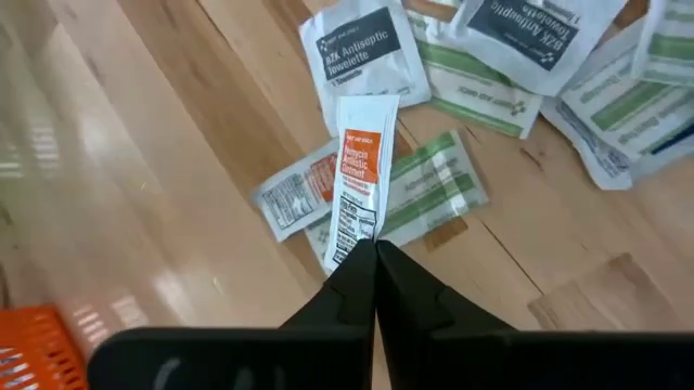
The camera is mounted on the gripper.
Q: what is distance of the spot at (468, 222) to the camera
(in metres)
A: Along the camera's viewing axis, the spot at (468, 222) is 0.152 m out.
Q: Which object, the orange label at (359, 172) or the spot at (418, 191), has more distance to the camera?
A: Between the orange label at (359, 172) and the spot at (418, 191), the one lying at greater depth is the spot at (418, 191).
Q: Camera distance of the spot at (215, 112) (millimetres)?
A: Along the camera's viewing axis, the spot at (215, 112) is 190 mm out.
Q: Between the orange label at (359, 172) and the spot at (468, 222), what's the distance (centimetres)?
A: Going straight from the orange label at (359, 172) to the spot at (468, 222) covers 6.0 cm.
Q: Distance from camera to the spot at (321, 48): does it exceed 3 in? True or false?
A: true
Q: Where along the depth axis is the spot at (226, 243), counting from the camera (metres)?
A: Along the camera's viewing axis, the spot at (226, 243) is 0.195 m out.
